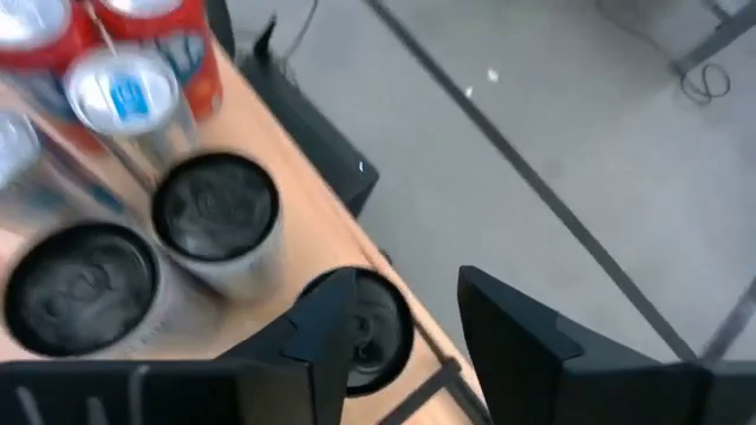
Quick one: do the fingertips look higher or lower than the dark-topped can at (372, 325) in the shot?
higher
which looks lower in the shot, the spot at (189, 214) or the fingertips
the fingertips
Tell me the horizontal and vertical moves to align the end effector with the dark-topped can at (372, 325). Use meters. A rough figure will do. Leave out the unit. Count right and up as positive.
[-0.01, -0.05]
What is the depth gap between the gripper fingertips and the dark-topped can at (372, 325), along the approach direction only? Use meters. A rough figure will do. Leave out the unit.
0.05
